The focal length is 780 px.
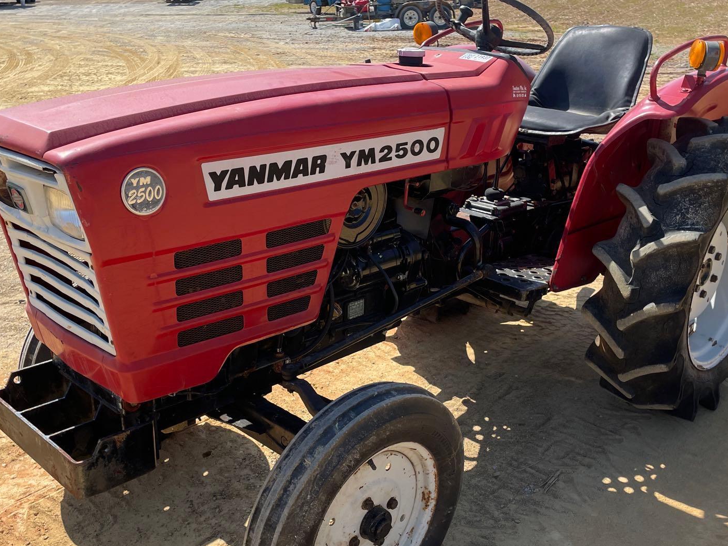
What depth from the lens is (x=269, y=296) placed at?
8.38 ft

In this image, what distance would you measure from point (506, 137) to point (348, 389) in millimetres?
1460

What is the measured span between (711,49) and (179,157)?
227 cm

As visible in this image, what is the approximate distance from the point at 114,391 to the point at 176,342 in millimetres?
247

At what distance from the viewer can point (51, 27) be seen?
64.5 ft

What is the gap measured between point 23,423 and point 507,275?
2101 millimetres

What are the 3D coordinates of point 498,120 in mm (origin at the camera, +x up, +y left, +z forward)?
(610, -541, 3131)

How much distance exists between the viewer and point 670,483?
316 cm

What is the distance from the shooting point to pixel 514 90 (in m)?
3.17

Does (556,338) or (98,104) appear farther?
(556,338)

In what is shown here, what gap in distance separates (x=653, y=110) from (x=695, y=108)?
0.25 m

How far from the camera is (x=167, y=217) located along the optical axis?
2.19 metres

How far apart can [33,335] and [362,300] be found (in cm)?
132

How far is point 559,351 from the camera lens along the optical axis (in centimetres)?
421

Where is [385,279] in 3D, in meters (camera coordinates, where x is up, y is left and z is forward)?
(-0.03, -0.09, 3.07)

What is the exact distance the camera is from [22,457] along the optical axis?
332 centimetres

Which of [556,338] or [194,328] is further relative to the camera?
[556,338]

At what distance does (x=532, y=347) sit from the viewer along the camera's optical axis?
4.27 metres

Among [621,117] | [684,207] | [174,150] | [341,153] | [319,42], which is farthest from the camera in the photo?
[319,42]

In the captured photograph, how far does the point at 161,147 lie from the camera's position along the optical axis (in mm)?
2145

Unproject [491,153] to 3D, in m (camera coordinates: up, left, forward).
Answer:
(0.48, -0.52, 3.16)

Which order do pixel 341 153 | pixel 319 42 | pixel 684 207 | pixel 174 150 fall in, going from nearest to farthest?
pixel 174 150 < pixel 341 153 < pixel 684 207 < pixel 319 42
